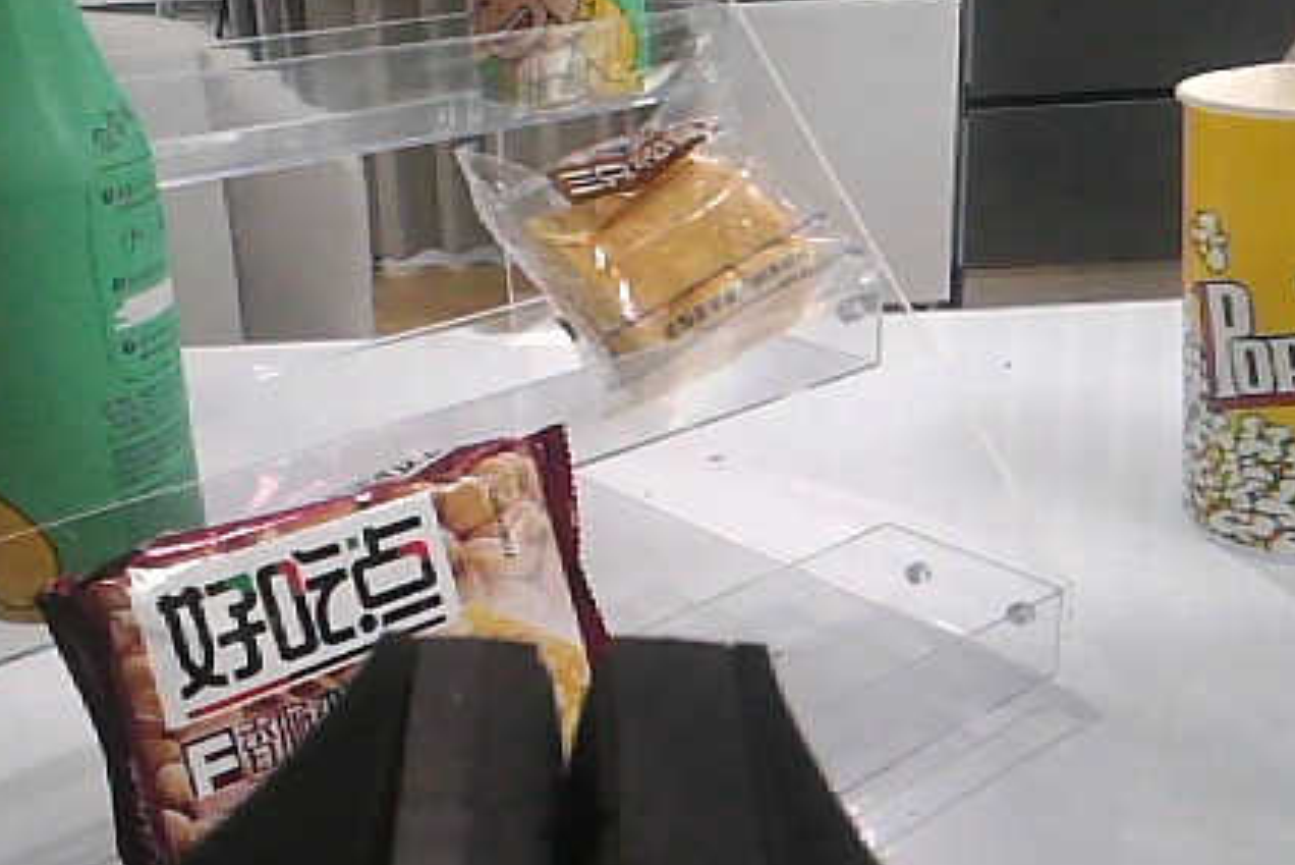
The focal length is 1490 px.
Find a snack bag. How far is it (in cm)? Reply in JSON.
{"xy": [215, 643], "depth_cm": 34.7}
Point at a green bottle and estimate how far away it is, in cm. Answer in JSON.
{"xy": [16, 206], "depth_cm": 34.4}
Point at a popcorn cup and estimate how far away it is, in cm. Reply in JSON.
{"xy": [1293, 359], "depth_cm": 56.0}
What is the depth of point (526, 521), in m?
0.401
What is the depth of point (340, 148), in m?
0.473
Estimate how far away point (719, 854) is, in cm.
8.6
